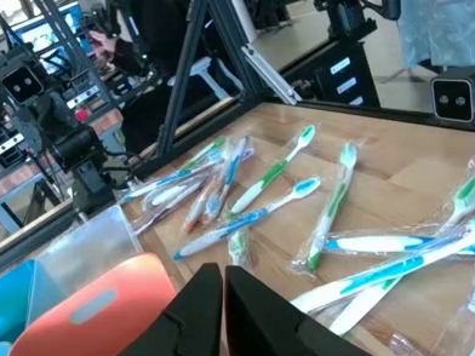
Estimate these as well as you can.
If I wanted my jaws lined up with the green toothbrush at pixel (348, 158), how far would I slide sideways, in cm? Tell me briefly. 16.9 centimetres right.
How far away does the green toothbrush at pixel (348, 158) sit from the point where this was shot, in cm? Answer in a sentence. The green toothbrush at pixel (348, 158) sits about 44.0 centimetres away.
